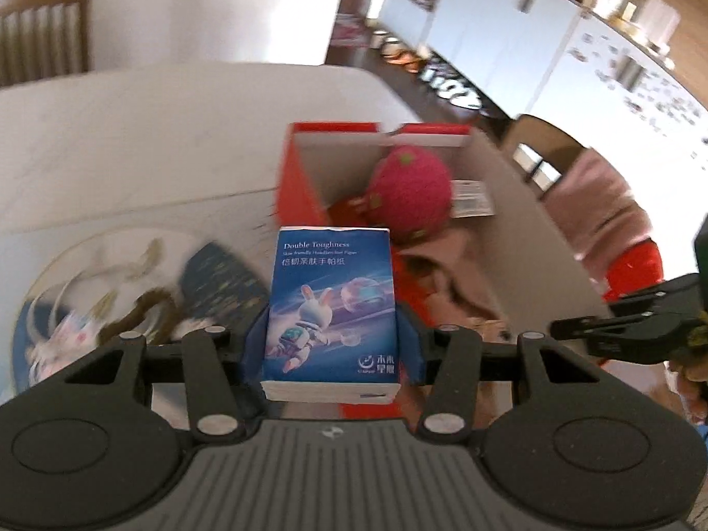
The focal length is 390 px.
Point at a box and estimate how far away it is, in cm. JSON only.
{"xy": [331, 348], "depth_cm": 12.3}
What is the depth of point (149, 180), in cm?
38.6
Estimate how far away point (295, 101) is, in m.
0.55
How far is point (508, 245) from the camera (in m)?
0.36
